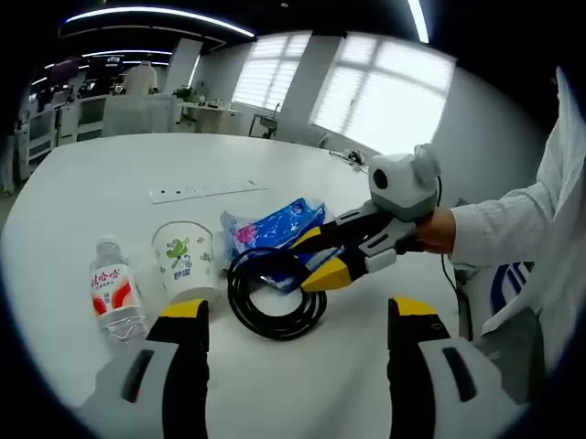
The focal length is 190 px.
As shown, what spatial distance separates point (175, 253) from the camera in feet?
0.50

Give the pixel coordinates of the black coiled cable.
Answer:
(275, 294)

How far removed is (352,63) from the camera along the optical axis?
206.8 centimetres

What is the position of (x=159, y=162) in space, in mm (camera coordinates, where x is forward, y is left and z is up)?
(412, 378, 151)

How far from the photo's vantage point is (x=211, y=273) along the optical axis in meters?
0.17

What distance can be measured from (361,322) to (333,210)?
1.097 ft

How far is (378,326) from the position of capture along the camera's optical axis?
0.22 m

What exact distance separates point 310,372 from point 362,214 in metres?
0.20

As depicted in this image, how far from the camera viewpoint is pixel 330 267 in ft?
0.57

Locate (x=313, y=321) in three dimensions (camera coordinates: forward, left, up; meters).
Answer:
(0.195, -0.017, -0.117)

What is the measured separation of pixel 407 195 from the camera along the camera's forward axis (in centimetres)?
17.5

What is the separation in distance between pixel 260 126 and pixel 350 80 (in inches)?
65.42

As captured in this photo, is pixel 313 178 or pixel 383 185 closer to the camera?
pixel 383 185

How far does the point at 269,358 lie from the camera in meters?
0.15

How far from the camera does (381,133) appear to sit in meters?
2.13

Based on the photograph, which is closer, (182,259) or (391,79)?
(182,259)

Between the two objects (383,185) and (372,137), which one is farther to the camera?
(372,137)

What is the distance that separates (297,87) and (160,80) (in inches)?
159.23
